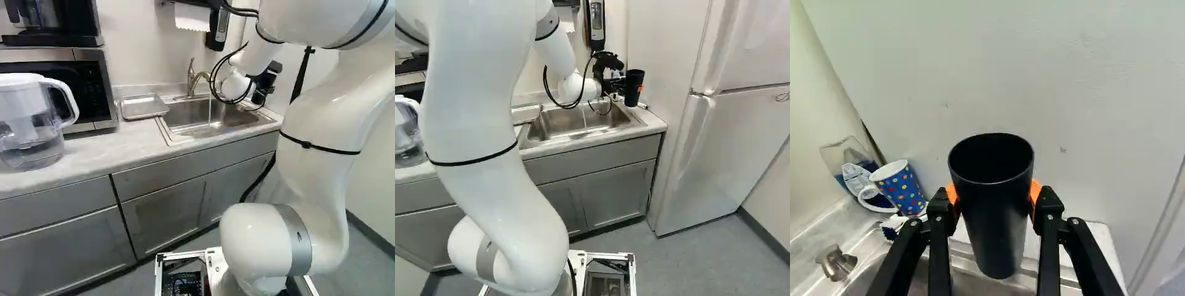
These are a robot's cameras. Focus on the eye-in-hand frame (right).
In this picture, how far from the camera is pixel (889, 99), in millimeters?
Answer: About 319 mm
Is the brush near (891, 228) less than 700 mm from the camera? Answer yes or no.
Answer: Yes
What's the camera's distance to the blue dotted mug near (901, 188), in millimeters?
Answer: About 361 mm
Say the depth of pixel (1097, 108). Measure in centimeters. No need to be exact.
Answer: About 20 cm
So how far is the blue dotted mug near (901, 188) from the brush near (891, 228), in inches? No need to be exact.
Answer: About 3 in
